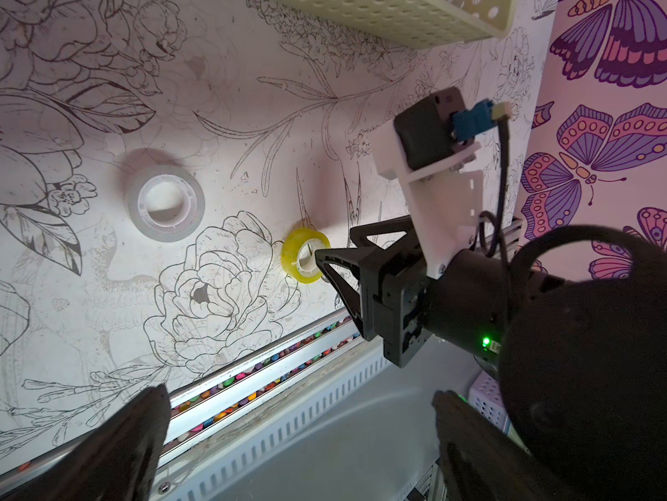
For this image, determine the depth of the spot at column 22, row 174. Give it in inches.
5.1
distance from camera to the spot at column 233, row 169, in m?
0.209
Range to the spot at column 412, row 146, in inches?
6.0
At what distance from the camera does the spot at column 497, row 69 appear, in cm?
44.7
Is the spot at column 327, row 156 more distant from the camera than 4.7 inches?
yes
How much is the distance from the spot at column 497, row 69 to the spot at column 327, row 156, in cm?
34.9
